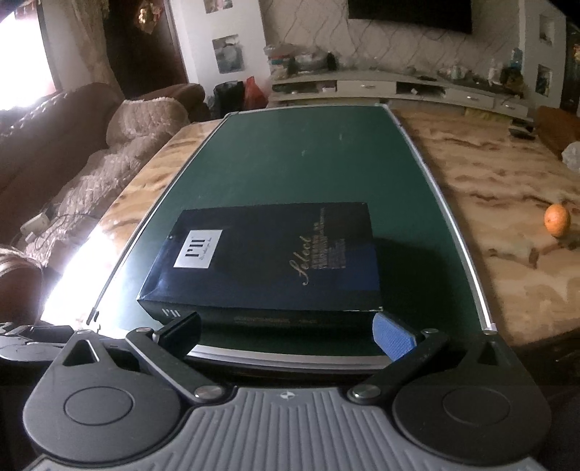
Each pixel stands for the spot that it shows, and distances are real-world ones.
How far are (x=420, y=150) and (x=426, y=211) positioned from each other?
0.26m

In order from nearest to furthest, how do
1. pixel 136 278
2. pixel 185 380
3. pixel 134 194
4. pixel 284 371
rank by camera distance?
pixel 185 380, pixel 284 371, pixel 136 278, pixel 134 194

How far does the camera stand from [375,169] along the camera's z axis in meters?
0.50

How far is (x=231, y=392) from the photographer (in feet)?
0.19

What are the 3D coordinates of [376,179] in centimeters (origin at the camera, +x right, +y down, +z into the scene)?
(16.5, -13.1, 47.7)

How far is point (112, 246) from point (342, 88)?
192.2 cm

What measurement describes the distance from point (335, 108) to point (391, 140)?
28.6 cm

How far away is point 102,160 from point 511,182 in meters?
1.62

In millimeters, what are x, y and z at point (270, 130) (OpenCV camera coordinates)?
(-47, -334, 705)

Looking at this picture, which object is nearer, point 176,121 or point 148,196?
point 148,196

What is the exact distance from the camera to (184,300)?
0.885 ft

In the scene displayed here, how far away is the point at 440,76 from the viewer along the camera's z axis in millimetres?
1631

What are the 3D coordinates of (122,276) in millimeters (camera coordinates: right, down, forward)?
(-274, 44, 389)

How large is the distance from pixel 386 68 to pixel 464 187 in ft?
6.45

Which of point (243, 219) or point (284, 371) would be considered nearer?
point (284, 371)

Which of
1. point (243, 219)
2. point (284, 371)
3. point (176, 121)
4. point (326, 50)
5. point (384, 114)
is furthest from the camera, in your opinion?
point (326, 50)

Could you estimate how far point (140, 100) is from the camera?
1.29 meters

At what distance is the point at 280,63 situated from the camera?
5.605 feet

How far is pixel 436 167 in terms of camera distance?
51.3 cm

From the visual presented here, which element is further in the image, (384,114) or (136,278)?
(384,114)

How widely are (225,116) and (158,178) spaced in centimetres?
38.3

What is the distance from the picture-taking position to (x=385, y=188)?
1.492 feet

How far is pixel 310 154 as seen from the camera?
1.876 feet
